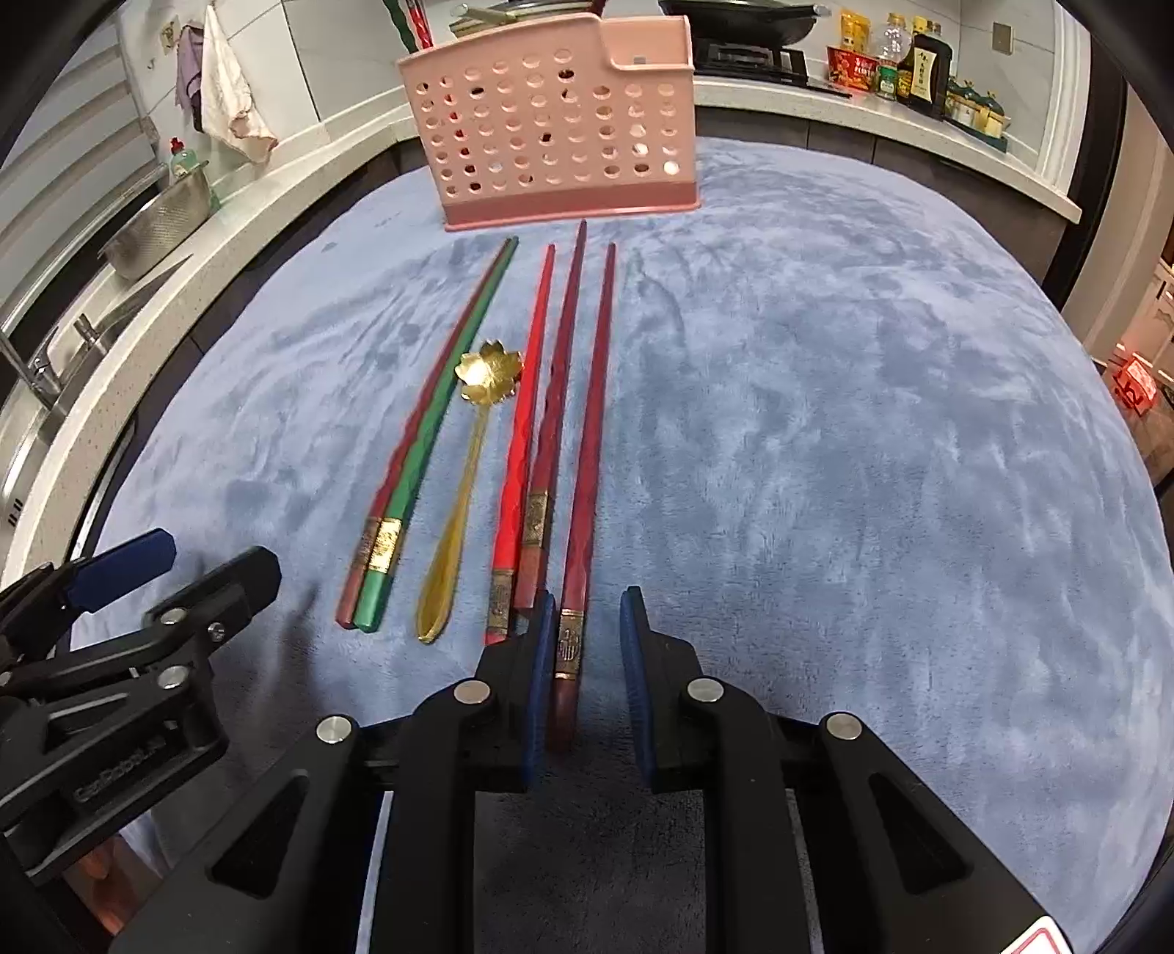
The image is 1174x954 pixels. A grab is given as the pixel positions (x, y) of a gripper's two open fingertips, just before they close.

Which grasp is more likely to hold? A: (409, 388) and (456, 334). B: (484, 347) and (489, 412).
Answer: B

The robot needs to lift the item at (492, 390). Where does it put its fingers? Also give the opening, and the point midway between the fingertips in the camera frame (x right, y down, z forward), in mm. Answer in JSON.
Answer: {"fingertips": [[470, 351], [513, 404]], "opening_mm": 43, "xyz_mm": [-41, -48, 180]}

